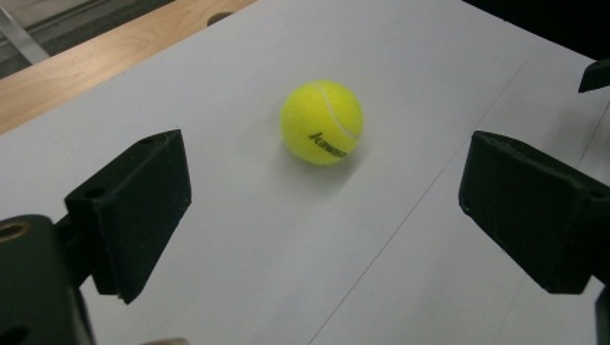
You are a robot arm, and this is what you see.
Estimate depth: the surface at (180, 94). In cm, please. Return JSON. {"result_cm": 30.1}
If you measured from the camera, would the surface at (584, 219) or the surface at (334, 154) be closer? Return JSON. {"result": "surface at (584, 219)"}
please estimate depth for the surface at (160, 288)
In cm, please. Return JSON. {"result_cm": 20.6}
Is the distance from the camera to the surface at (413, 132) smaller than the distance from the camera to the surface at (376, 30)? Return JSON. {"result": true}
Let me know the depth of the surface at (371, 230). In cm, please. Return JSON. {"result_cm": 24.1}
